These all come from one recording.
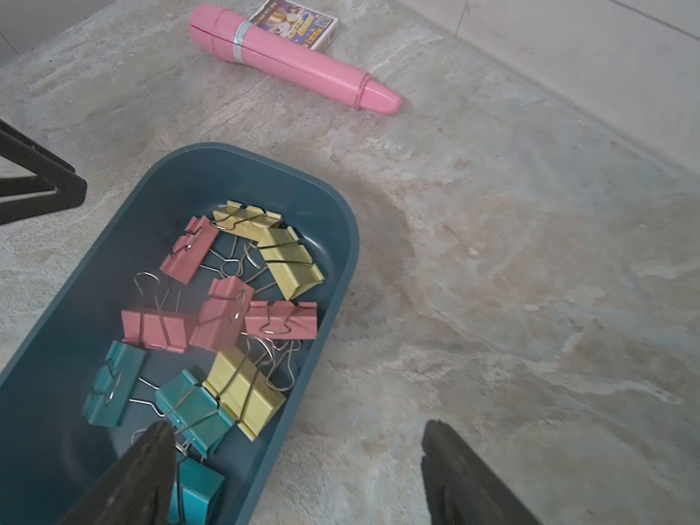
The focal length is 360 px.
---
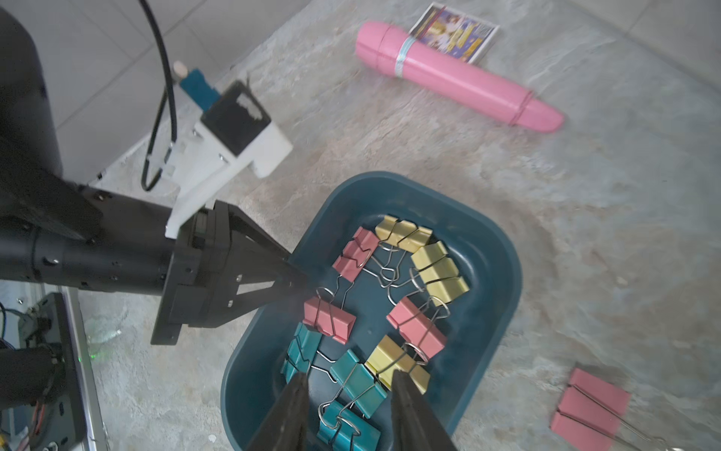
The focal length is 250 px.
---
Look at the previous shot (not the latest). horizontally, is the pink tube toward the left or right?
Left.
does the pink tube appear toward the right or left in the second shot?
Right.
